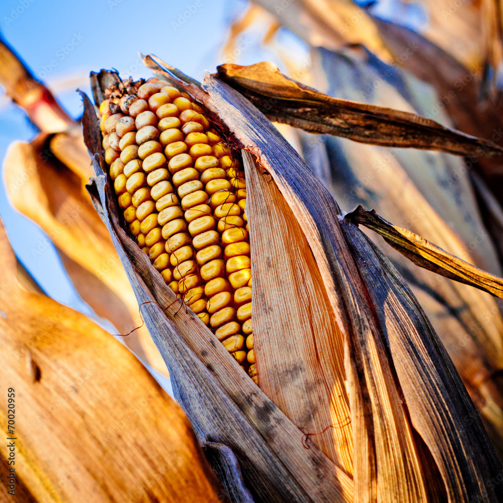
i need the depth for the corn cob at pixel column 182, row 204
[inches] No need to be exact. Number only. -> 6
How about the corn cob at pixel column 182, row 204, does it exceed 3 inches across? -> No
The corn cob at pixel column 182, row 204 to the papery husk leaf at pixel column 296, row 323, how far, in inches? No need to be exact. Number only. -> 2
